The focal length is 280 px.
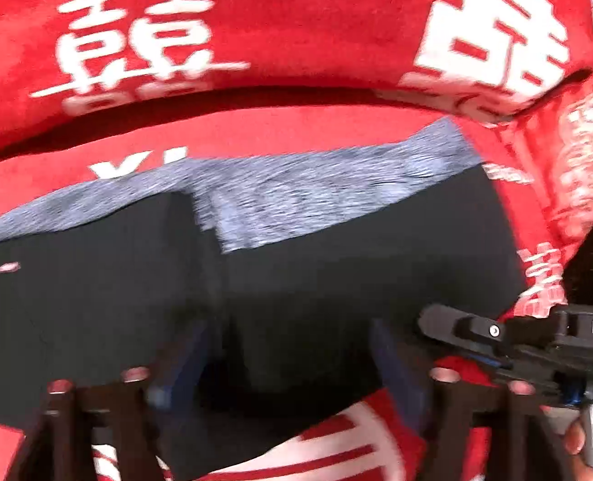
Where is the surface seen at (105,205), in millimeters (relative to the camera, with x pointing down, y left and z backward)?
(-27, 142, -175)

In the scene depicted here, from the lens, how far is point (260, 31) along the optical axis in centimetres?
19.2

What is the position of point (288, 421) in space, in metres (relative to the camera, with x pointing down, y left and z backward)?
(0.107, 0.004, -0.143)

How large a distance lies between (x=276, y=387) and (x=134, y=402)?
0.102 meters

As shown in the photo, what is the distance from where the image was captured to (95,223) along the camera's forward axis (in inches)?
6.78

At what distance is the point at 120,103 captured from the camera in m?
0.197

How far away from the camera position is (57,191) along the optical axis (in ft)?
0.530

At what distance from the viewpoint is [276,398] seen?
14.6cm

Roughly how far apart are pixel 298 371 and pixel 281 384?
0.013 m

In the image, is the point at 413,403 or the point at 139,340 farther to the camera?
the point at 139,340

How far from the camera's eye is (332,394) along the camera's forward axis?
0.152 metres

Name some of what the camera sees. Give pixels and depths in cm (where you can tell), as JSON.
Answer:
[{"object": "folded black fabric pants", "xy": [114, 325], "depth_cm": 15.3}, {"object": "grey heathered waistband", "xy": [324, 203]}]

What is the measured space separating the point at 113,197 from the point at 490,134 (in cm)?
52.9

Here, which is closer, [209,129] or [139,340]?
[139,340]

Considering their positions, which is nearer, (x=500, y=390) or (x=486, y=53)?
(x=500, y=390)

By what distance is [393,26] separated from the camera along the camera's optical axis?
211 mm

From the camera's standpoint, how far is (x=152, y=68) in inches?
7.17

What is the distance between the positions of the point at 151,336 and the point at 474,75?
449 mm
